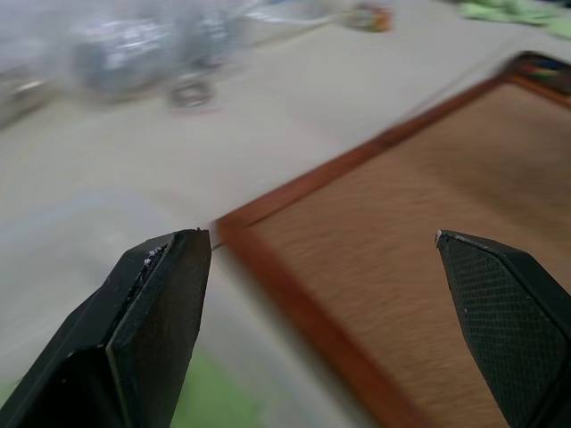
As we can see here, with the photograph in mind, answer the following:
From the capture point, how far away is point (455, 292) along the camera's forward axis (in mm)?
95

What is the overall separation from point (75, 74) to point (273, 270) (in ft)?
0.936

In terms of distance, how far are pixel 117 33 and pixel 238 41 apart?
0.139m

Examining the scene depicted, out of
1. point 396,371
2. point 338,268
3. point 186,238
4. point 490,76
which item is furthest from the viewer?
point 490,76

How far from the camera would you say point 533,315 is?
6.3cm

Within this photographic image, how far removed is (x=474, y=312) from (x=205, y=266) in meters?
0.071

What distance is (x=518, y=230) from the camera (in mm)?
248

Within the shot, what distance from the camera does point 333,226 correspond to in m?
0.246

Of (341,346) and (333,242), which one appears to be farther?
(333,242)

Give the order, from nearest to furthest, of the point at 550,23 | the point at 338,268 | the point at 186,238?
the point at 186,238 < the point at 338,268 < the point at 550,23

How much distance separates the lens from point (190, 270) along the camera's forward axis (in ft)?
0.277

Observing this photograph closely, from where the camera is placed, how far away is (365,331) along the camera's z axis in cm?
19.4

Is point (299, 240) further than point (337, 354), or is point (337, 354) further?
point (299, 240)

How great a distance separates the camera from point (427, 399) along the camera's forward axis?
0.170 m

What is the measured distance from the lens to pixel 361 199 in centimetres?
26.5

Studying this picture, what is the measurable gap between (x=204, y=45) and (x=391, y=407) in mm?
375

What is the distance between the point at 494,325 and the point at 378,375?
117 mm

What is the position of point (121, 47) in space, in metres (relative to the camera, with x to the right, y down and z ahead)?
(-0.158, -0.167, 0.335)

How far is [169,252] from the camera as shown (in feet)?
0.249

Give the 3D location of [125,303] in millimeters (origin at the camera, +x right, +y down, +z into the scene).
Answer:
(-28, 15, 61)

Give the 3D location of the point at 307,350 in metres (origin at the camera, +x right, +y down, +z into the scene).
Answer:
(0.012, 0.072, 0.188)

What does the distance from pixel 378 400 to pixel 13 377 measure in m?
0.190
